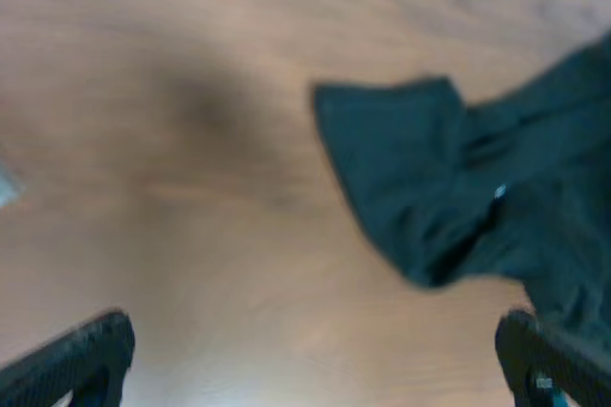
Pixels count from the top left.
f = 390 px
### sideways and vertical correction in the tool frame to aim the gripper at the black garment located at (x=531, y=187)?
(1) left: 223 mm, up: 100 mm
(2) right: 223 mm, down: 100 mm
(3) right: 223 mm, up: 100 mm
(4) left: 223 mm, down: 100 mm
2

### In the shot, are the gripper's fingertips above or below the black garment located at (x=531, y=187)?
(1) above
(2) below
2

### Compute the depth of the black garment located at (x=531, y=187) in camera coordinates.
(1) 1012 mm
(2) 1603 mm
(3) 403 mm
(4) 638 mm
3

